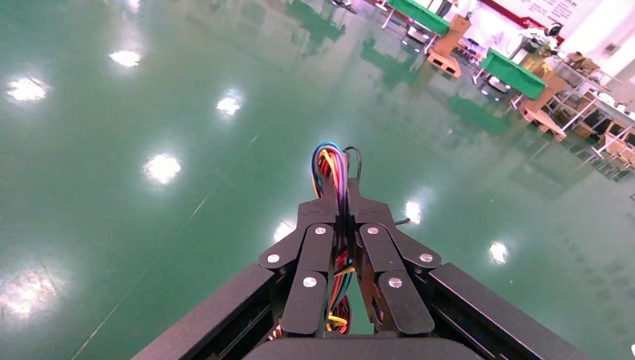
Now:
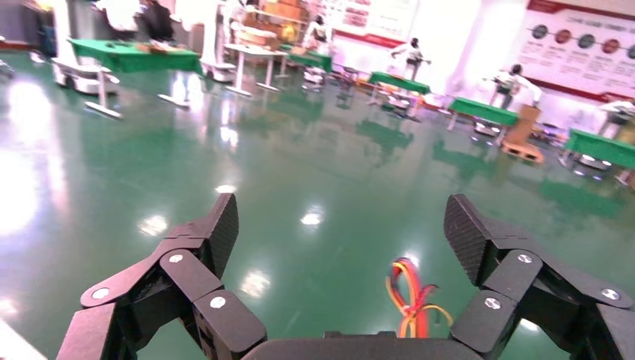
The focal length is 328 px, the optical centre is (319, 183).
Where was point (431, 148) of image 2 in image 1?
[361, 45]
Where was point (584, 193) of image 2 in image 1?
[483, 111]
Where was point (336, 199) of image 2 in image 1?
[256, 85]
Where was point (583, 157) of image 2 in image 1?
[491, 78]
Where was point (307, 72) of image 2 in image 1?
out of view
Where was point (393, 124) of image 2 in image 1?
[327, 10]
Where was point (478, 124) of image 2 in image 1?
[411, 28]
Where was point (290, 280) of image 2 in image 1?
[197, 168]
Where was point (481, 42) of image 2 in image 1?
out of view
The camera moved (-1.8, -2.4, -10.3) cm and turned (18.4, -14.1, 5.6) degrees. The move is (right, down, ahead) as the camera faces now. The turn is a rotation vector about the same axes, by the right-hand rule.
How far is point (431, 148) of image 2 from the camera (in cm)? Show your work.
Match in image 1: (361, 45)
Lens distortion: small
Without the rotation = (361, 45) rotated by (-18.4, 14.1, -5.6) degrees = (432, 146)
Parallax in y = 146 - 148 = -2 px, too small to triangulate
Depth by eye ≈ 457.0 cm
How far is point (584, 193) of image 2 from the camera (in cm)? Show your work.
Match in image 1: (483, 111)
Lens distortion: small
Without the rotation = (483, 111) rotated by (-18.4, 14.1, -5.6) degrees = (590, 193)
Parallax in x = 590 - 584 = 6 px, too small to triangulate
Depth by eye ≈ 438.6 cm
